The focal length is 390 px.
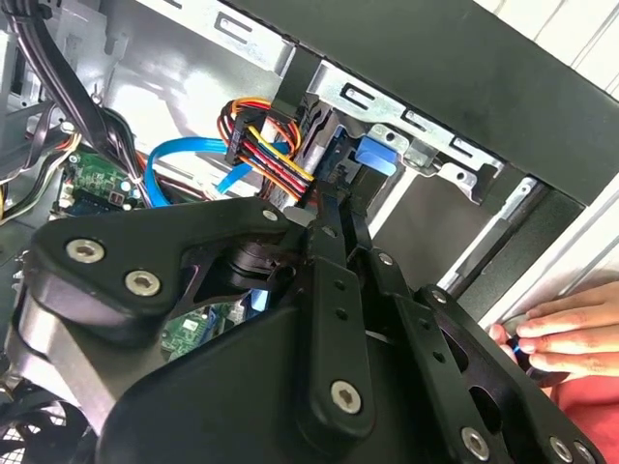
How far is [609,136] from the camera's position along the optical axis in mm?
140

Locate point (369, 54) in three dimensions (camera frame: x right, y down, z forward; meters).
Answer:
(0.021, -0.058, 0.126)

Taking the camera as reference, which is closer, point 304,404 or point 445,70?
point 304,404

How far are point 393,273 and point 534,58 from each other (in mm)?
87

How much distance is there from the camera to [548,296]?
40.5 centimetres

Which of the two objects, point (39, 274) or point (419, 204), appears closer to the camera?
point (39, 274)

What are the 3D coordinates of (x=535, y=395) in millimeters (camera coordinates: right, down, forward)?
(54, 39, 90)

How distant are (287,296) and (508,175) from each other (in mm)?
108

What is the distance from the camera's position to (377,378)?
80mm

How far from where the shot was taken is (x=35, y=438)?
32.2 centimetres

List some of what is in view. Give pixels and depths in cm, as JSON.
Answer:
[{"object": "blue carrier", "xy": [376, 155], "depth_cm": 15.2}]

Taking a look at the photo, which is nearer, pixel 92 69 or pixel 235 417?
pixel 235 417

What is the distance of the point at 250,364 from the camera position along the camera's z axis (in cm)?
6.9

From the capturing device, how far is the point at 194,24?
123mm

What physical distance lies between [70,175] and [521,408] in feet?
1.066

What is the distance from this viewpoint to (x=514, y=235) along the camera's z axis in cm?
15.9

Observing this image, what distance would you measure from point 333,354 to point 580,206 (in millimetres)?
138

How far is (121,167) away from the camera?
0.245 metres
